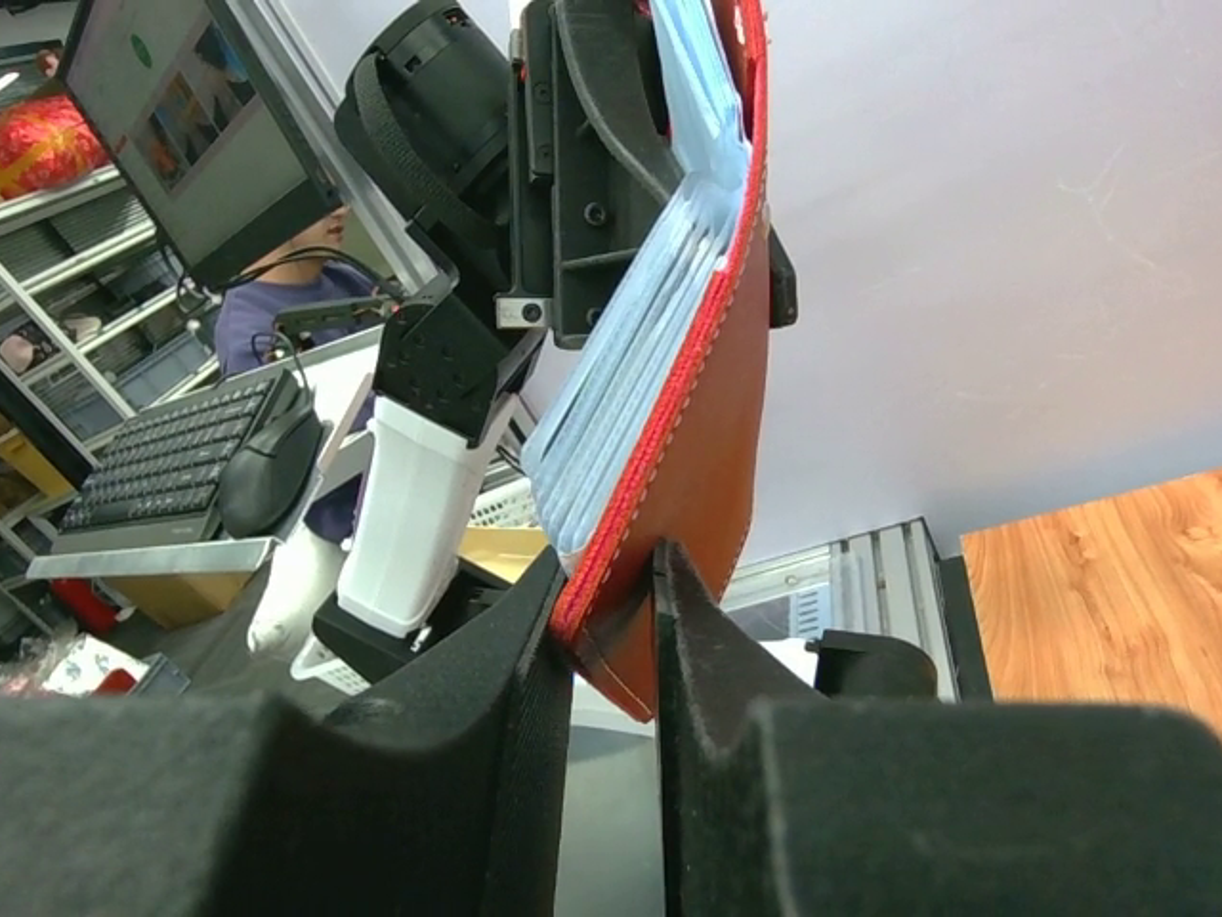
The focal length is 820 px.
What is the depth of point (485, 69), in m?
0.30
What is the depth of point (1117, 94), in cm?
55.0
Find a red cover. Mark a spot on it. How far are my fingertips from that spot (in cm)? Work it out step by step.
Where the fingertips would meet: at (618, 562), depth ≈ 14.9 cm
Red cover: at (37, 148), depth ≈ 358.9 cm
Ahead = object depth - fingertip depth = 358.9 - 14.9 = 344.0 cm
Right of the fingertips ≈ -270.4 cm
Down from the fingertips ≈ -136.8 cm
Straight-line distance = sqrt(ahead^2 + right^2 + down^2) = sqrt(344.0^2 + (-270.4)^2 + (-136.8)^2) = 458.4 cm
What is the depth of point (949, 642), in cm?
63.6
